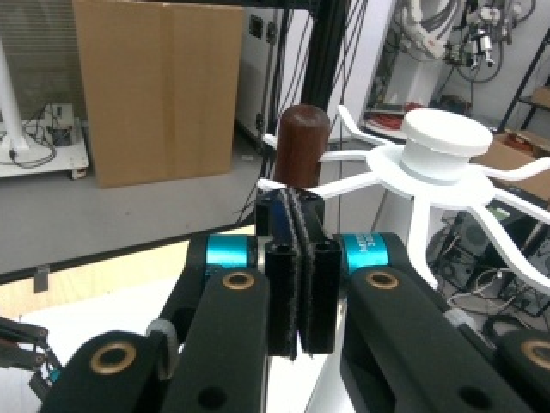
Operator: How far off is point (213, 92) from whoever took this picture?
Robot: The depth is 1.88 m.
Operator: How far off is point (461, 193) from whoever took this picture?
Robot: The depth is 0.12 m.
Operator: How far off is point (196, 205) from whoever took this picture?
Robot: The depth is 1.88 m.
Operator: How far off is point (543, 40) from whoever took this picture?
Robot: The depth is 2.59 m.
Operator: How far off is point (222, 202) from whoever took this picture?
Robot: The depth is 1.95 m.
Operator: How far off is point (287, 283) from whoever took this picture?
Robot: The depth is 0.08 m.
